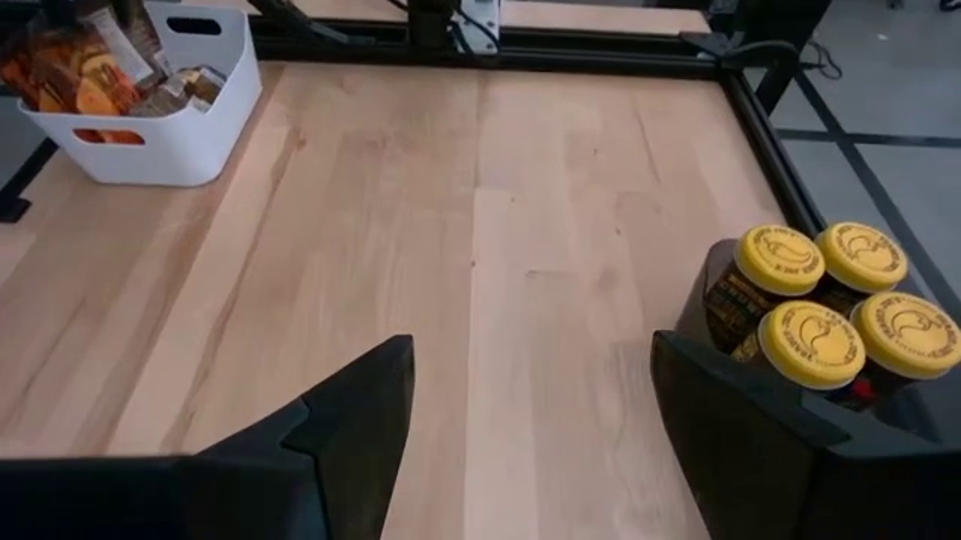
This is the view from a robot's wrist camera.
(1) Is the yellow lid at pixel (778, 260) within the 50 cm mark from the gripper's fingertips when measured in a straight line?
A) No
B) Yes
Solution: B)
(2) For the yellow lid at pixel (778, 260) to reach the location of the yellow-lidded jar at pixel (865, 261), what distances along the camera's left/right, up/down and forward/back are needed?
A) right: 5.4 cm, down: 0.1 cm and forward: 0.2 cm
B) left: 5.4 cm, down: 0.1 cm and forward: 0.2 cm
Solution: A)
